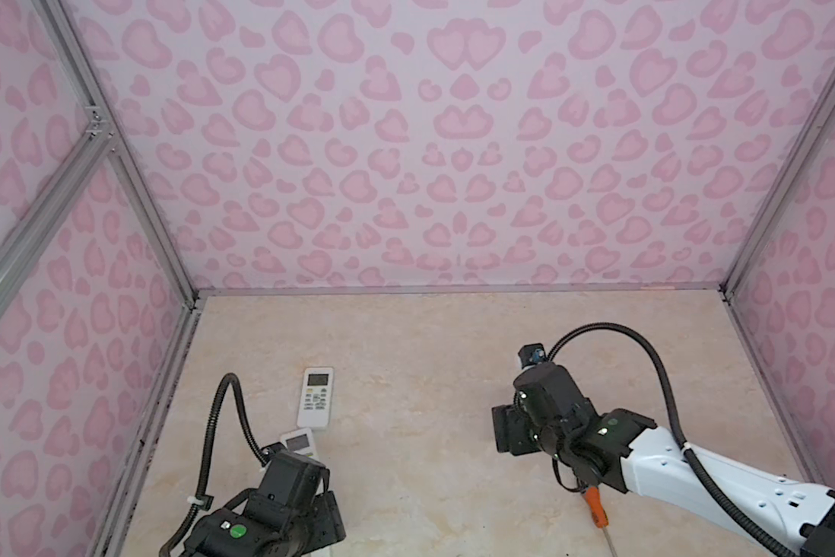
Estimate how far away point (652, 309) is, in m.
1.204
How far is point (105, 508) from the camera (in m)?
0.964
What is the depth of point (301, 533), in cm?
68.1
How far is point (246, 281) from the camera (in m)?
1.252
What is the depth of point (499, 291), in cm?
122.6
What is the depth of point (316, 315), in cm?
120.0
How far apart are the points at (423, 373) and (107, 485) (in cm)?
58.6
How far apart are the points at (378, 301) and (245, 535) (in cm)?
71.1
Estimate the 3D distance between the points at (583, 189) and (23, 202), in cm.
90.9
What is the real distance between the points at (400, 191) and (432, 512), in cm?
58.6
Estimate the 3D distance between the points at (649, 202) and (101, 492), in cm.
112.8
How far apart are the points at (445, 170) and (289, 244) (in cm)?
35.8
